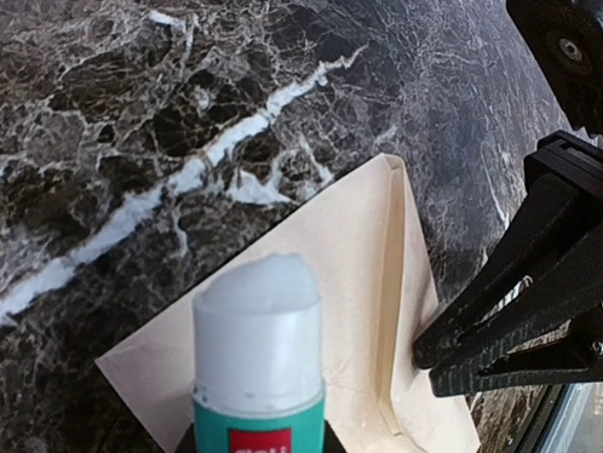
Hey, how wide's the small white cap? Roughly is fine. 0.02 m
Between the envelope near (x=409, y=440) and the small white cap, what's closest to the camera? the small white cap
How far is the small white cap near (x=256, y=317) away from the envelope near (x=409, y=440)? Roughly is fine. 0.12 m
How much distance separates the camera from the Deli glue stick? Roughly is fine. 0.06 m
